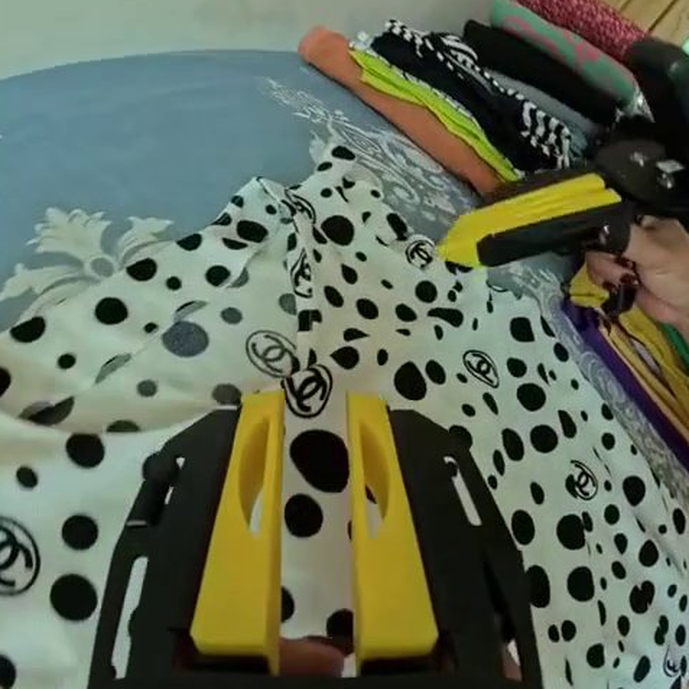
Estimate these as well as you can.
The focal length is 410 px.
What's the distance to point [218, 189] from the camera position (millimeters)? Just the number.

333

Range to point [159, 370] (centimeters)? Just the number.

21.9

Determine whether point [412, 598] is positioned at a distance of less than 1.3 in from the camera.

no

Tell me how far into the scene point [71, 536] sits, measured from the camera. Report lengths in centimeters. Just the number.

14.4

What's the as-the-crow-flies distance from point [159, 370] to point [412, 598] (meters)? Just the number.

0.200

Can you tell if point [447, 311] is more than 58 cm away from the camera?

no

